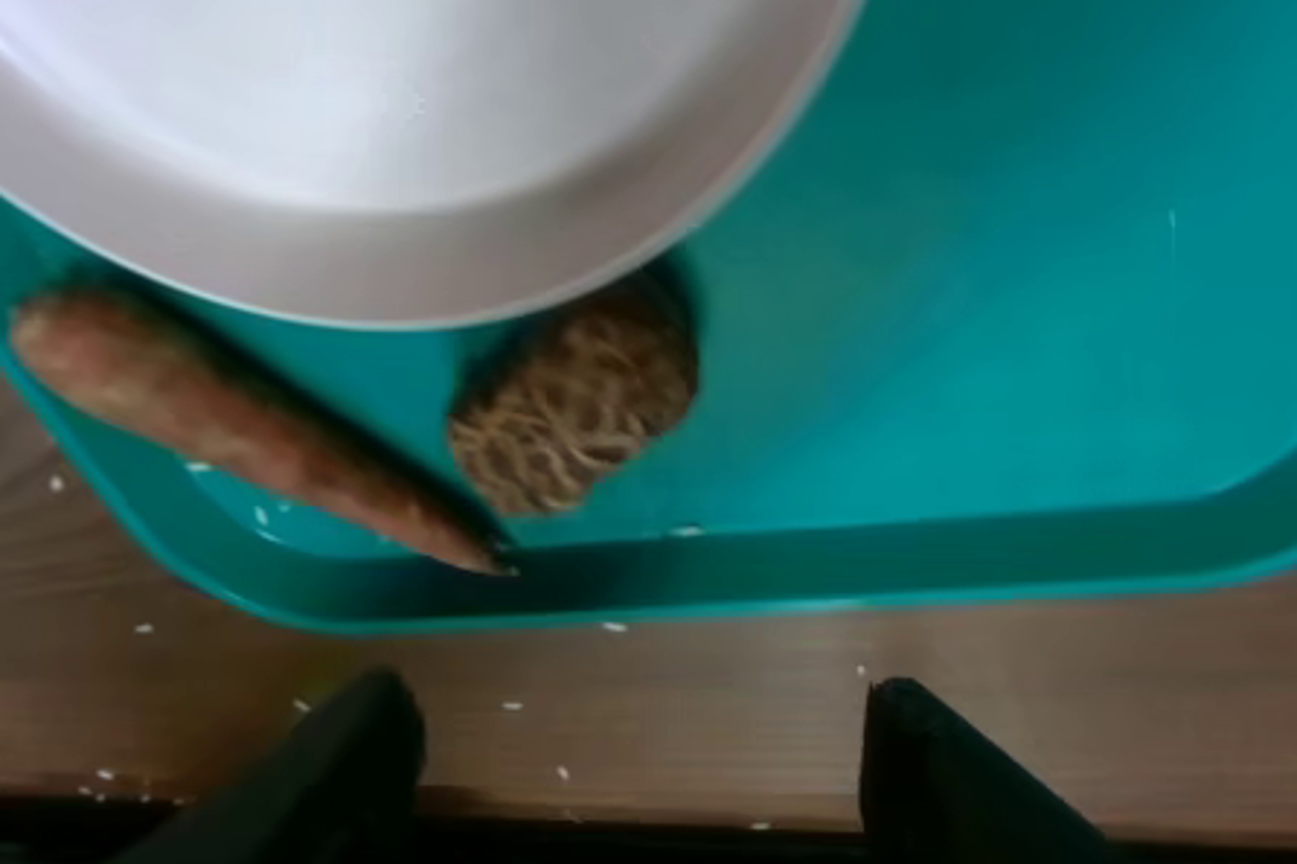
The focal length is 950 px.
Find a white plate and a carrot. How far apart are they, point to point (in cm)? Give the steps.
White plate: pixel (379, 85), depth: about 17.2 cm
Carrot: pixel (111, 353), depth: about 19.8 cm
Offset across the image: about 8.0 cm
Depth offset = 19.8 - 17.2 = 2.6 cm
Straight-line distance = sqrt(offset across the image^2 + depth offset^2) = sqrt(8.0^2 + 2.6^2) = 8.4 cm
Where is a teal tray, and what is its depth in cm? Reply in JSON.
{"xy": [1115, 272], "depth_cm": 18.2}
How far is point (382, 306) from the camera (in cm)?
18.2
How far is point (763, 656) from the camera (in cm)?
27.4
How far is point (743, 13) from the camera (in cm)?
15.5
